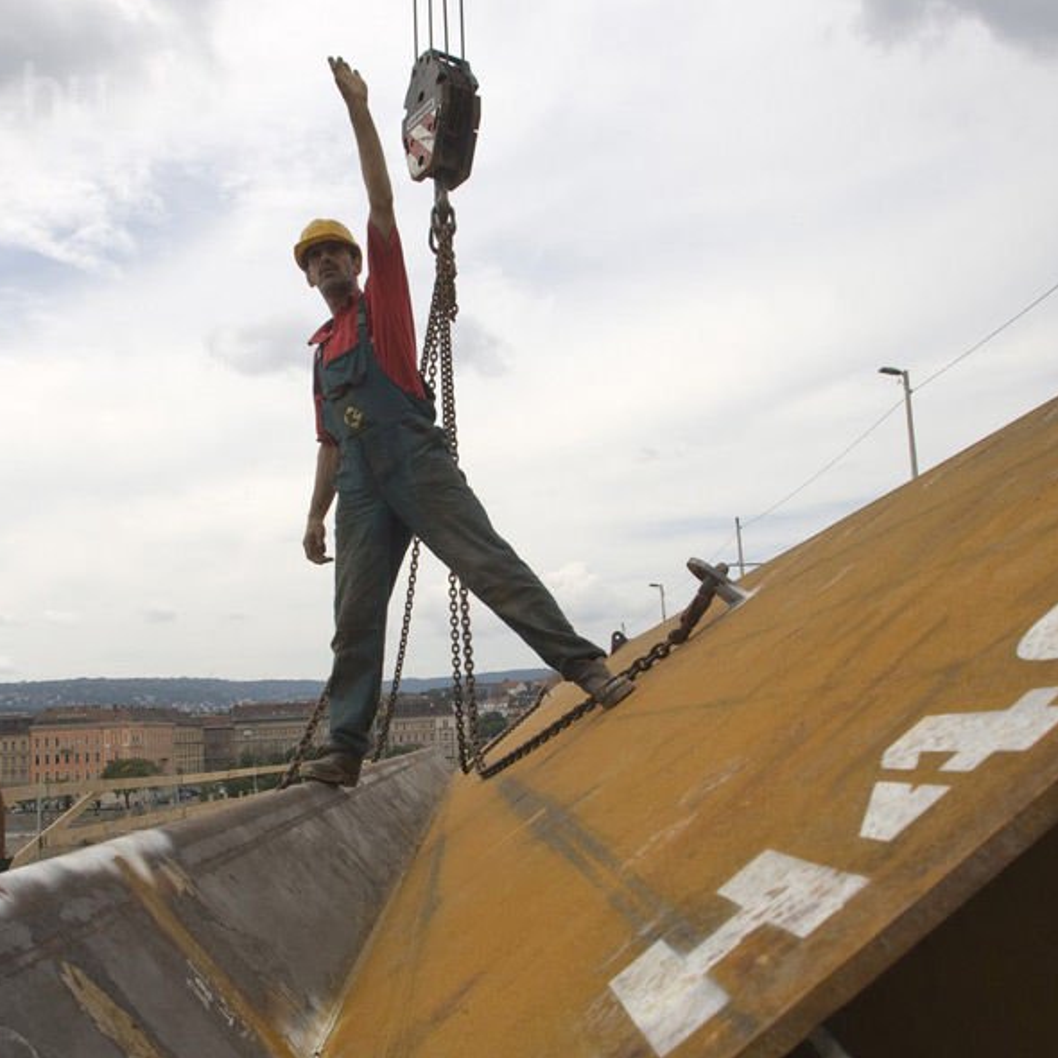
<question>Is the construction worker standing on steel beam near 395,472 more than 23 centimetres in width? Yes or no?</question>
<answer>yes</answer>
<question>I'd like the real length of the construction worker standing on steel beam near 395,472, please. In cm, please. A rough figure will do. Say it as you would aloud.</question>
<answer>two hundred fourteen centimetres</answer>
<question>What's the depth to the construction worker standing on steel beam near 395,472 in cm? A rough figure will do. Say it as you would aloud.</question>
<answer>three hundred seventy centimetres</answer>
